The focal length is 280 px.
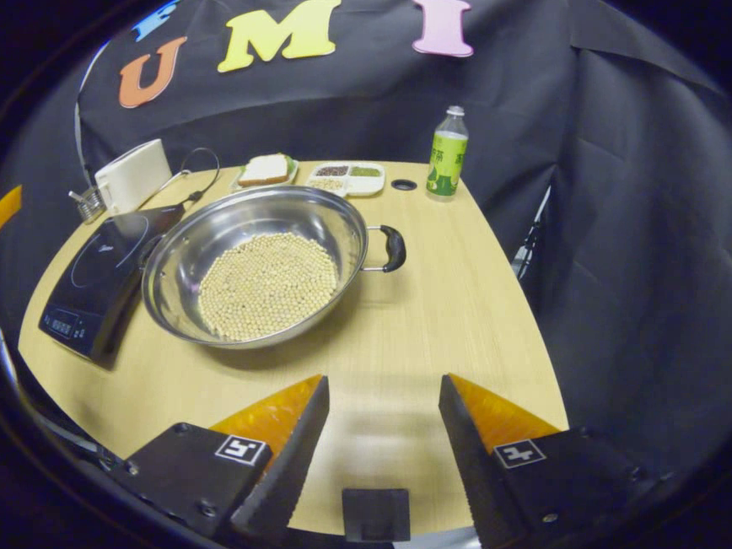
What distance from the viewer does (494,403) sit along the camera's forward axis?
10.1 cm

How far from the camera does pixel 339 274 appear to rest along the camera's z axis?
1.096 ft

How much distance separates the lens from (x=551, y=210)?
73.6 centimetres

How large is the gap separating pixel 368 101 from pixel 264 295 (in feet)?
2.158

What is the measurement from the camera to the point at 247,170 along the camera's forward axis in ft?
1.762

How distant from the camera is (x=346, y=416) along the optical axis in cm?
21.0

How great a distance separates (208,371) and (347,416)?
156 mm

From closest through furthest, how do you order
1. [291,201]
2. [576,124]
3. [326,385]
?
1. [326,385]
2. [291,201]
3. [576,124]

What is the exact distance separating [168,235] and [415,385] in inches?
14.65

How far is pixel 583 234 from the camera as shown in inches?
22.79

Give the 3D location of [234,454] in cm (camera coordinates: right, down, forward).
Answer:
(-4.4, 6.5, 6.1)

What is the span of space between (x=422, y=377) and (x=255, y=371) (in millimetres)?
166

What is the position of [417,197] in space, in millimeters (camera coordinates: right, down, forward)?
(97, -169, 498)

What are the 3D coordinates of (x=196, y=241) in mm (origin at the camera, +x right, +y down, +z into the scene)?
(-249, -54, 338)

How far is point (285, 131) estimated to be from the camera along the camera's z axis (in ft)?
2.236

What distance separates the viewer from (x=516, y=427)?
0.079 meters

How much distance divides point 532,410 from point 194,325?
37.6 cm

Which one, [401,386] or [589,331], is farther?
[589,331]

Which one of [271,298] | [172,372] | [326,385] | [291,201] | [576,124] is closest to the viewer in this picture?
[326,385]

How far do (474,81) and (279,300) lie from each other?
2.611 ft

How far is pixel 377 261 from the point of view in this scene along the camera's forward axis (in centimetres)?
36.3

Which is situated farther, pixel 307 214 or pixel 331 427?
pixel 307 214

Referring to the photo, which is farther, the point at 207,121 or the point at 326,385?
the point at 207,121
